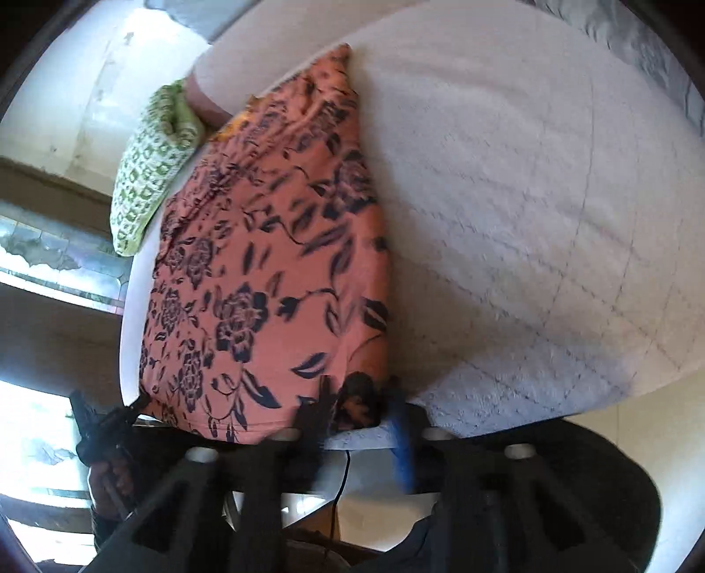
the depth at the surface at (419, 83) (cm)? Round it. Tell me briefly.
The depth is 18 cm.
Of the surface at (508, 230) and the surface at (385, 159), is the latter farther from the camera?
yes
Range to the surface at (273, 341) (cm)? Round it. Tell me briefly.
The depth is 17 cm.
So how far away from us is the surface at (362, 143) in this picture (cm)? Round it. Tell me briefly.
The camera is 20 cm from the surface at (362, 143).
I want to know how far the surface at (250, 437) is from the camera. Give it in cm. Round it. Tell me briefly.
Looks like 17 cm.
